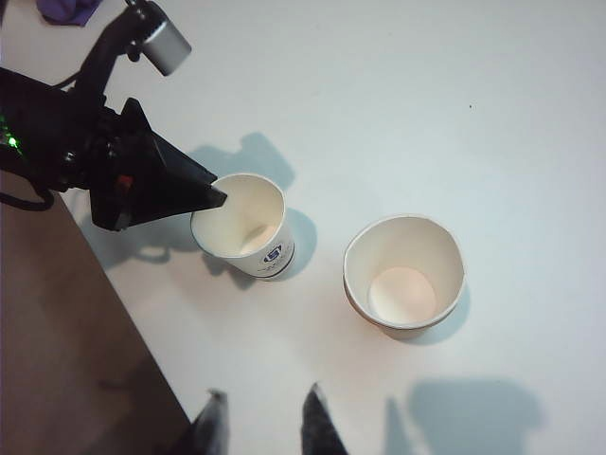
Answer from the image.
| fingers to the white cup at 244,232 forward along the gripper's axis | 27.5 cm |
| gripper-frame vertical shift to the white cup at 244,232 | 13.3 cm down |
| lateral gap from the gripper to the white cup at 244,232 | 5.6 cm to the left |
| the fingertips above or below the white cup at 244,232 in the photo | below |
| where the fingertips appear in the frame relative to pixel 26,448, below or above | above |
